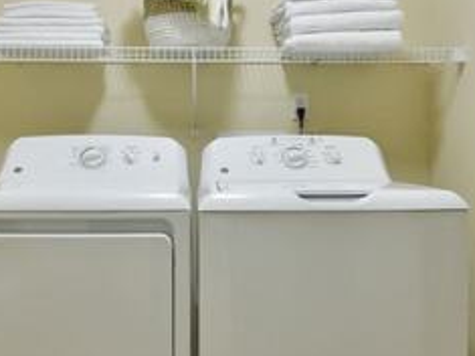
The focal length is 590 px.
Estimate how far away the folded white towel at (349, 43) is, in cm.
185.3
